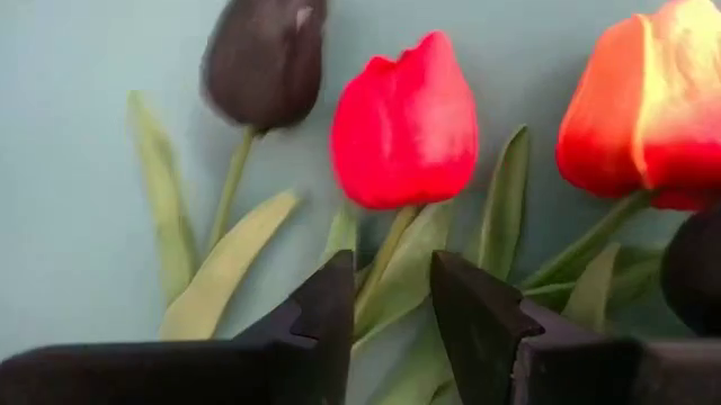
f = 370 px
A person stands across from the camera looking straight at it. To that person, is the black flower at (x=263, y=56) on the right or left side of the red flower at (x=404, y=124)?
right

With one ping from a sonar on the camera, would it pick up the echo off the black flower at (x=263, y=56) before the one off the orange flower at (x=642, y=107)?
no

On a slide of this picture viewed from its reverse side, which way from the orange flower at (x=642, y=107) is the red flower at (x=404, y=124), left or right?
right

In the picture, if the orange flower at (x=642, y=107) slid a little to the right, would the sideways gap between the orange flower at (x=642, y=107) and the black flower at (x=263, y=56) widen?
yes

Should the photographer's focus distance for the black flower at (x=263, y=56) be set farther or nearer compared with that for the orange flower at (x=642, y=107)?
farther

